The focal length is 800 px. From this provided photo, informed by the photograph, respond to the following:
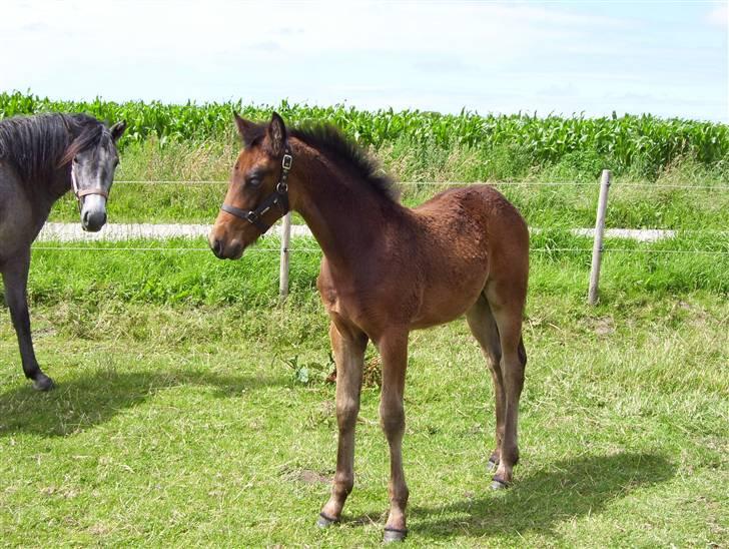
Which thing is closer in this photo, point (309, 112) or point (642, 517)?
point (642, 517)

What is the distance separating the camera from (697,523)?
4.91m

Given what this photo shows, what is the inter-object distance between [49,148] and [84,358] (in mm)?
2249

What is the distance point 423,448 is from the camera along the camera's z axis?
243 inches

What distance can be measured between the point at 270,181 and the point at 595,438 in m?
3.51

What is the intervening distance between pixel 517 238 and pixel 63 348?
5.17 m

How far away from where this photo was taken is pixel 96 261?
10.2m

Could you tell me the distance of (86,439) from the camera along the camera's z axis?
6.18 meters

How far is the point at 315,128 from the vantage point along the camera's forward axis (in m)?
4.77

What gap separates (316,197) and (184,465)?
2363 mm

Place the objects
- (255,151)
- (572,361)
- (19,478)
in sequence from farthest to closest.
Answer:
(572,361) → (19,478) → (255,151)

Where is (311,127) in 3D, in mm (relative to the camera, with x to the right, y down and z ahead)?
(-315, -878, 4816)

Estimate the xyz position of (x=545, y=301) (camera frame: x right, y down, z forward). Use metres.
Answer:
(2.19, 0.32, 9.73)

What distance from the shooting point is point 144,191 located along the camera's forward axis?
1348 centimetres

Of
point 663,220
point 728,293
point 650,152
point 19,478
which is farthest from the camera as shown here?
point 650,152

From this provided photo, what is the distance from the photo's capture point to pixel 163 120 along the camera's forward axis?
17.4m

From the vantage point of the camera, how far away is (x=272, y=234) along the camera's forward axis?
10805mm

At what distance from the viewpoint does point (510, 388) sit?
559 centimetres

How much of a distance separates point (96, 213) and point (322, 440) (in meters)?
2.53

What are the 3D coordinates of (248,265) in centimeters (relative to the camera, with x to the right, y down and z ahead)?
(-143, -11, 997)

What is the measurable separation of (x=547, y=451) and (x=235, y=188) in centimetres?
323

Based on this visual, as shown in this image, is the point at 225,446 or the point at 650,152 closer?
the point at 225,446

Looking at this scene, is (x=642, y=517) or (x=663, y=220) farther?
(x=663, y=220)
